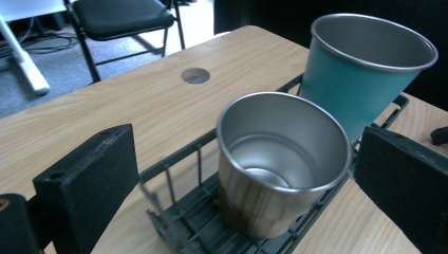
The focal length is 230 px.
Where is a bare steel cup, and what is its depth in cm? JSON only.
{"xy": [285, 158], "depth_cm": 18.3}
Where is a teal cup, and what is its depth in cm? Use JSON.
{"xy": [371, 55], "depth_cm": 20.3}
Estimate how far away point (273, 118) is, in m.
0.17
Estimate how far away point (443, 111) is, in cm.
36.7
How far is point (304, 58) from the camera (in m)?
0.46
